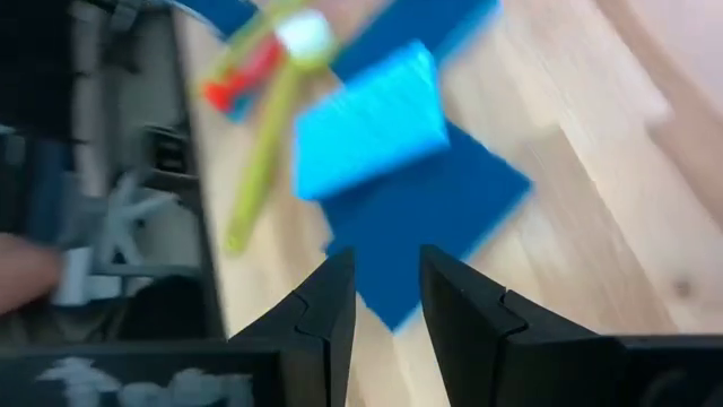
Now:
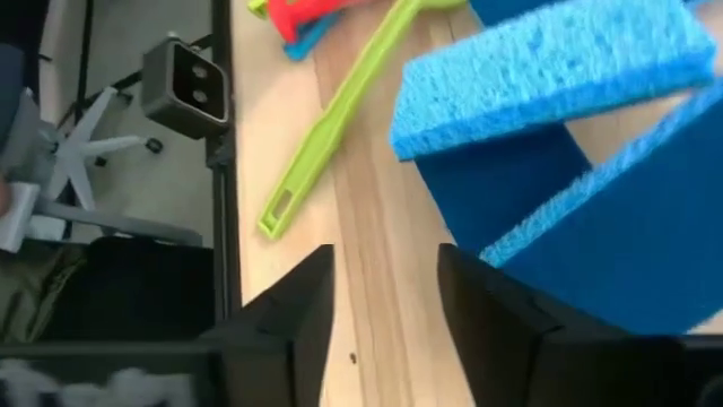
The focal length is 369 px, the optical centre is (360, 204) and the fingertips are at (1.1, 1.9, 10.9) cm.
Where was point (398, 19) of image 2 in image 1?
[285, 89]
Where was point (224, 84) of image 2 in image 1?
[189, 149]
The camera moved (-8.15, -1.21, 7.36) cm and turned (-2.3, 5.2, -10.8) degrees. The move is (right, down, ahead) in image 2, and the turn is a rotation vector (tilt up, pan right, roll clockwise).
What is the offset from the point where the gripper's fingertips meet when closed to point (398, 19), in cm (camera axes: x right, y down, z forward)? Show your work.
In image 1: (285, 89)
Lens distortion: small
Without the rotation = (285, 89) rotated by (2.3, -5.2, 10.8) degrees = (274, 54)
Shift in x = 274 − 398 = -124 px
Pixels from centre = 274 − 360 = -86 px
Depth = (focal length × move right − pixels from centre × move ahead) / shift = (369 × (-8.15) − (-86) × 7.36) / (-124) = (-3007.35 − (-632.96)) / (-124) = -2374.39 / (-124) = 19.1 cm
Right of the camera = (x − centre x) × depth / focal length = (398 − 360) × 19.1 / 369 = 2.0 cm
Down from the camera = (y − centre y) × depth / focal length = (19 − 204) × 19.1 / 369 = -9.6 cm
Offset = (right, down, depth) − fingertips = (2.0, -9.6, 19.1) − (1.1, 1.9, 10.9) = (0.9, -11.5, 8.2) cm
Between the fingers? no
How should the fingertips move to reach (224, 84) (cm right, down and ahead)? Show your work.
In image 1: (189, 149)
Lens distortion: small
Without the rotation = (189, 149) rotated by (2.3, -5.2, 10.8) degrees = (161, 95)
Shift in x = 161 − 224 = -63 px
Pixels from centre = 161 − 360 = -199 px
Depth = (focal length × move right − pixels from centre × move ahead) / shift = (369 × (-8.15) − (-199) × 7.36) / (-63) = (-3007.35 − (-1464.64)) / (-63) = -1542.71 / (-63) = 24.5 cm
Right of the camera ≈ -9.2 cm
Down from the camera ≈ -8.1 cm
Offset = (right, down, depth) − fingertips = (-9.2, -8.1, 24.5) − (1.1, 1.9, 10.9) = (-10.3, -10.0, 13.6) cm
Between the fingers? no
